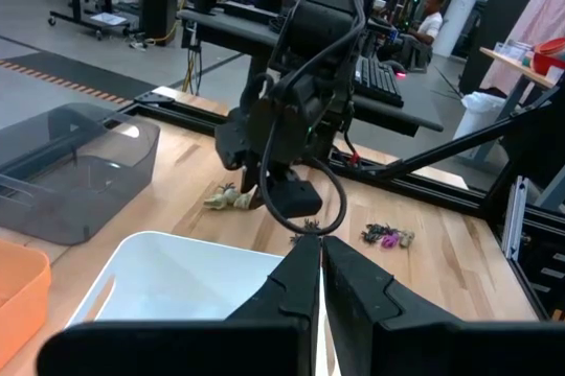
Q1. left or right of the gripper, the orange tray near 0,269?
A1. Hmm, left.

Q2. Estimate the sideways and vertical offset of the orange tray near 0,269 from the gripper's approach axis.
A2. Move 26.9 cm left and 11.2 cm down.

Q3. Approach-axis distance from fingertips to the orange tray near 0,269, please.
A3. The orange tray near 0,269 is 15.9 cm ahead.

